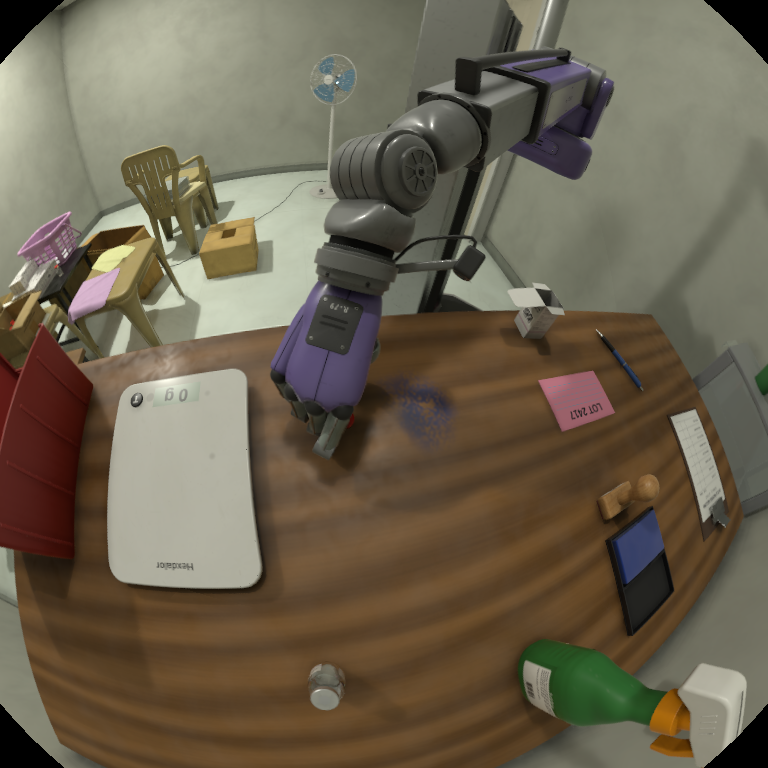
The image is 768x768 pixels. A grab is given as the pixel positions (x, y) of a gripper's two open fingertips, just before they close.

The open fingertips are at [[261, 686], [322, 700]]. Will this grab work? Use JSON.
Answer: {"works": false, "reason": "finger_hits_object"}

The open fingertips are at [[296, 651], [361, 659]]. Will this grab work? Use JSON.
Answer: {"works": false, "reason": "misses"}

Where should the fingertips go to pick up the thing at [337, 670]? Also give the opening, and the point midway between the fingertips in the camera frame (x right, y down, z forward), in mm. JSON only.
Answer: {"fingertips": [[295, 676], [358, 685]], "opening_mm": 50, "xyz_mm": [-45, 234, 150]}

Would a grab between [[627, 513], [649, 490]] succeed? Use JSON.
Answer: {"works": true}

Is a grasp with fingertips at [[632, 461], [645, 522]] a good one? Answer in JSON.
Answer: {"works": true}

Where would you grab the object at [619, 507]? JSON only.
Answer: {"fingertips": [[630, 472], [643, 511]]}

